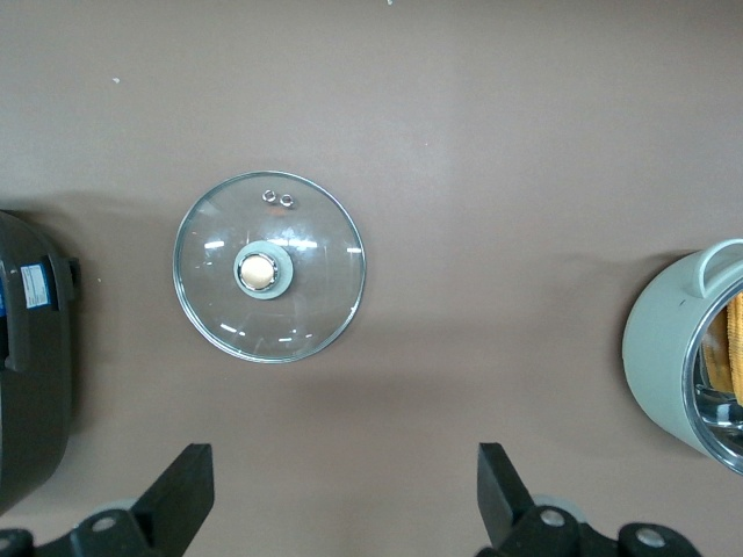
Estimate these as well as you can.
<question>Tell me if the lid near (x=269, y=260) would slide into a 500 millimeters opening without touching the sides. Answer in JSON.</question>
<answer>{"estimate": true}</answer>
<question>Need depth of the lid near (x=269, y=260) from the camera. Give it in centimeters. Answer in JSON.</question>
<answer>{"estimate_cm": 50.5}</answer>
